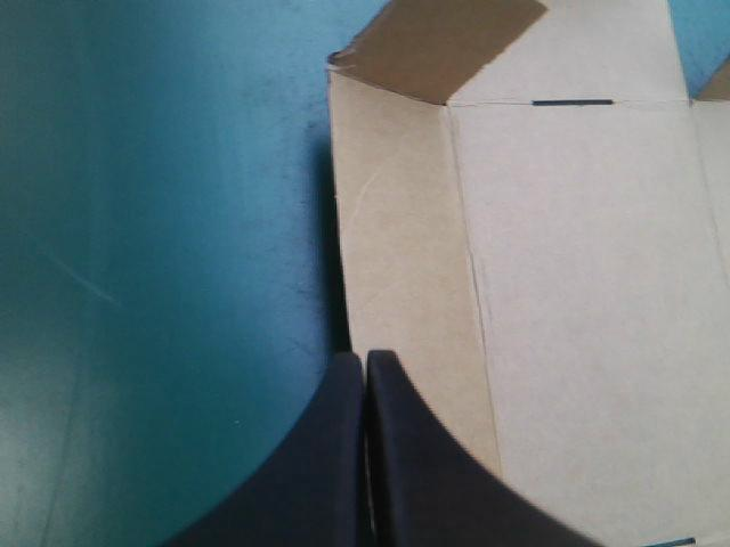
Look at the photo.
Prompt: Give me the range from the camera to the point at (78, 166).
Response: From where the picture was taken, the point at (78, 166) is about 31.0 cm away.

Prompt: Give me the range from the camera to the point at (286, 331).
Response: From where the picture was taken, the point at (286, 331) is about 31.9 cm away.

Prompt: Give me the range from the camera to the point at (457, 161).
Response: From where the picture was taken, the point at (457, 161) is about 35.6 cm away.

